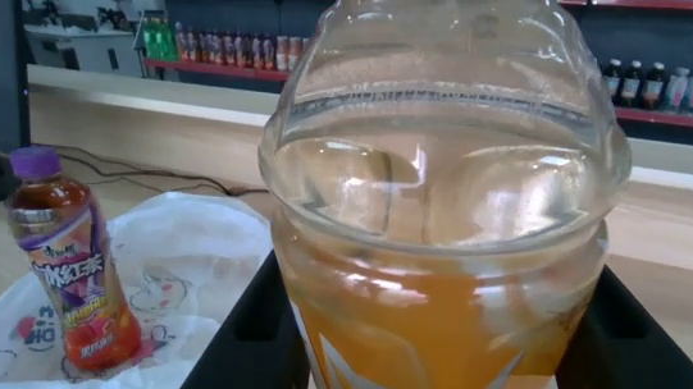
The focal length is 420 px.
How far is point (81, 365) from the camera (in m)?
0.392
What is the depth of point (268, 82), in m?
2.343
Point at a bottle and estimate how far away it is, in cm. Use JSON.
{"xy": [54, 213], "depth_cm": 32.6}
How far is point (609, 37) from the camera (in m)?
1.838
